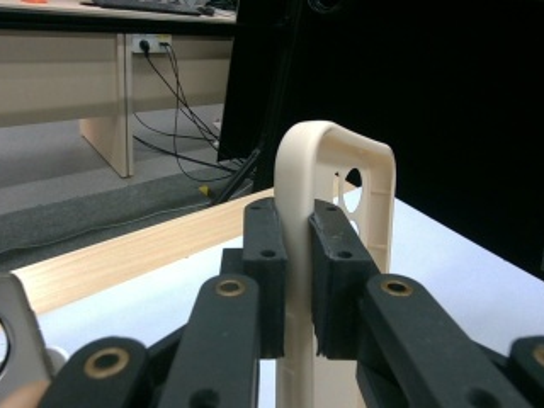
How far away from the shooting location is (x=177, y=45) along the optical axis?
5.137 feet

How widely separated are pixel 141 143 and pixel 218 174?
1.743ft

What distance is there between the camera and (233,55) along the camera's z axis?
1.420 m

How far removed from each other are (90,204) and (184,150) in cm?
68.5

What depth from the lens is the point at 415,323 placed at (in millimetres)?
63

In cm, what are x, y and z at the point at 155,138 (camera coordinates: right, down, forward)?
(-69.7, -39.1, 218.2)

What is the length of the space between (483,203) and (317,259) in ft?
3.678

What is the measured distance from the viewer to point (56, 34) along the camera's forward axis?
4.279 ft

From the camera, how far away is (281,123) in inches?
59.87

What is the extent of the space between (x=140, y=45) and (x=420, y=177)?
3.883 ft

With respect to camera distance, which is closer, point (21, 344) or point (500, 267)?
point (21, 344)

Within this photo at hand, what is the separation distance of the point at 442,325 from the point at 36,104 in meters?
1.690

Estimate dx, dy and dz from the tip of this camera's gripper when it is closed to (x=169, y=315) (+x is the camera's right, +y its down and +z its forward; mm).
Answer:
(-111, 106, 258)

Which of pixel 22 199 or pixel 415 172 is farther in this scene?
pixel 22 199

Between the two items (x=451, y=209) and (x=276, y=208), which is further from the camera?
(x=451, y=209)

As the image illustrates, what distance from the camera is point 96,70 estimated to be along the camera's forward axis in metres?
1.453

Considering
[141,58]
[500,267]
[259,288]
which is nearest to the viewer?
[259,288]

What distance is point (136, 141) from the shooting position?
2.116 metres

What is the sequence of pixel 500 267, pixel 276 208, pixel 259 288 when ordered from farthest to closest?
pixel 500 267
pixel 276 208
pixel 259 288

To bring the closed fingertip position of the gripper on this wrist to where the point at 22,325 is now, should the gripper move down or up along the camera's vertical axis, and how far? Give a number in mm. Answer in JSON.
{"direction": "down", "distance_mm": 62}

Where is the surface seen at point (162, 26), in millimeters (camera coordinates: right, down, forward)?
(-354, -574, 1175)

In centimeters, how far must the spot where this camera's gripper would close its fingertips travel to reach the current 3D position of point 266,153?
151.8

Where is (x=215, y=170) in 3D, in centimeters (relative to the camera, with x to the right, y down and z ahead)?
(-30.6, -17.8, 197.4)

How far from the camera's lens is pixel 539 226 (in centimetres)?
95.6

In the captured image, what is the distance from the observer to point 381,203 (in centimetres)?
19.1

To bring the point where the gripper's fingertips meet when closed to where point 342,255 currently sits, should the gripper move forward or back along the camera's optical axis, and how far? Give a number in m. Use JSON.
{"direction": "back", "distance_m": 0.032}

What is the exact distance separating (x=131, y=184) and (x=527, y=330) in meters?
1.654
